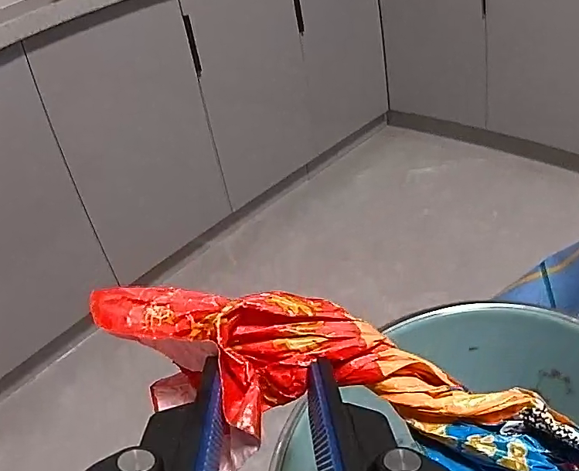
Is it the case that the spot at pixel (543, 46) lies farther from the camera than the spot at pixel (464, 89)? no
the spot at pixel (253, 214) further from lens than the spot at pixel (164, 157) yes
camera to the spot at pixel (400, 200) distance pls
[m] 1.45 m
What is the depth value of the spot at pixel (291, 7), in m? 1.28 m
Depth reading at the spot at pixel (537, 148), in m? 1.49 m
Estimate the real-world distance between the spot at pixel (543, 46) and the spot at pixel (164, 157). [m] 1.19 m
